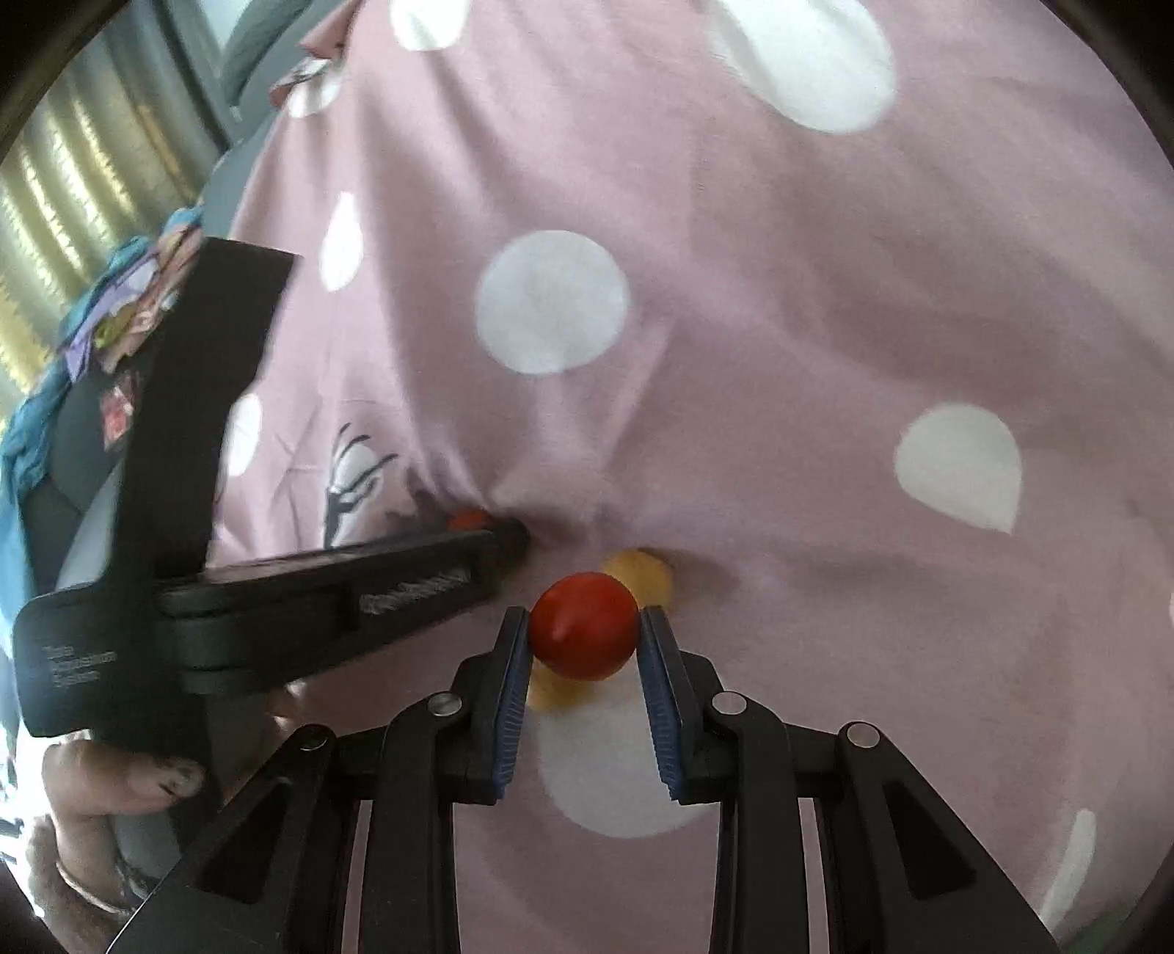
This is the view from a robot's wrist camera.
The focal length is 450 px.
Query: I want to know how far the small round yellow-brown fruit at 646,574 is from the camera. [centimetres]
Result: 15.5 centimetres
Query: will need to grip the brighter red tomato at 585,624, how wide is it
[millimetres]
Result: 28 millimetres
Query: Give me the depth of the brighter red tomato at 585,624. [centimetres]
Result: 10.7 centimetres
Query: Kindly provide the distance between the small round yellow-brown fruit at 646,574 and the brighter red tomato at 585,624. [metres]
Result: 0.053 metres
